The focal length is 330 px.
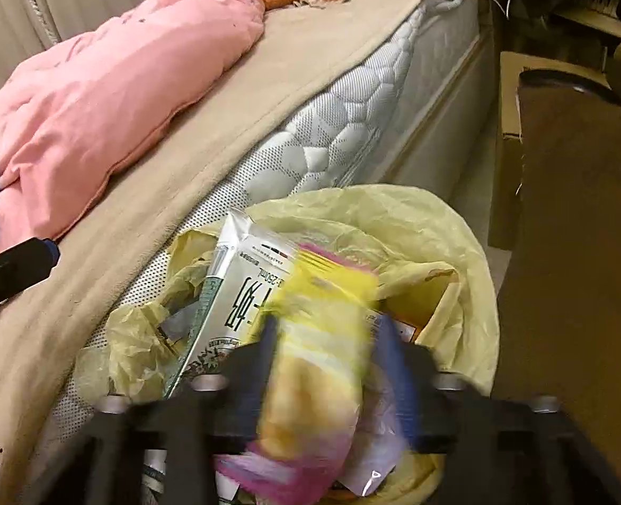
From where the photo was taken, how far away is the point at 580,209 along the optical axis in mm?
134

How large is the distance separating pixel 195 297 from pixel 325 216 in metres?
0.101

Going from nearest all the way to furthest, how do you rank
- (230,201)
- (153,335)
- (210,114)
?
(153,335)
(230,201)
(210,114)

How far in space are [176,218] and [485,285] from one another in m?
0.212

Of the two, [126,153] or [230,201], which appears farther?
[126,153]

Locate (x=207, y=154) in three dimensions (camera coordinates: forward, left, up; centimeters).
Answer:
(27.6, 9.3, 8.6)

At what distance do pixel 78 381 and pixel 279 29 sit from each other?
67.2cm

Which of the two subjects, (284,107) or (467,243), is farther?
(284,107)

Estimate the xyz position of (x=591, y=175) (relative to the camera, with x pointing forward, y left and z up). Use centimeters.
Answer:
(14.3, -17.2, 4.6)

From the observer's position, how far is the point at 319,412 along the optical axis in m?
0.103

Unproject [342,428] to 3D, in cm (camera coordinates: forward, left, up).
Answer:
(10.2, -1.0, -6.1)

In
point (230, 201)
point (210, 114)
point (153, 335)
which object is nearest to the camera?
point (153, 335)

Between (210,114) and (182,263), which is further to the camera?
(210,114)

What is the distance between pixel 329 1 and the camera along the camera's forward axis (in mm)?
659

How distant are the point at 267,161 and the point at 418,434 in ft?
0.812

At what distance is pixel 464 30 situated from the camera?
594mm

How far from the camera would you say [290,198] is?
21.8 centimetres

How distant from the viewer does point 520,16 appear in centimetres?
65.2

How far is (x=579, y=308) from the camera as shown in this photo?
4.22 inches

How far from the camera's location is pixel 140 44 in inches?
11.71

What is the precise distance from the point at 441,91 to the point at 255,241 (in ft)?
1.862

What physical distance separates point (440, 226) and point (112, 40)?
429mm

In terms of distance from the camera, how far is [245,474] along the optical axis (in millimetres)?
96
